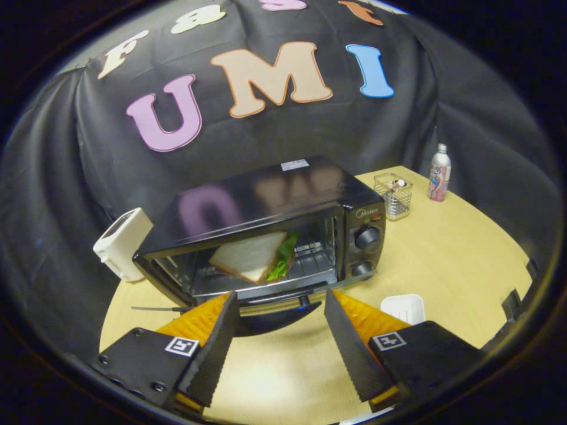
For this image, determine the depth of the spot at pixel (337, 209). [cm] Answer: 20.6
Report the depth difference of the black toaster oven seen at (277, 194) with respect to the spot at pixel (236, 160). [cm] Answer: -39.1
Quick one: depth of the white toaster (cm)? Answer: 38.2
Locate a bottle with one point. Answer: (439, 172)
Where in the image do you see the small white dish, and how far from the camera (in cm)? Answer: (403, 308), 22.1 cm
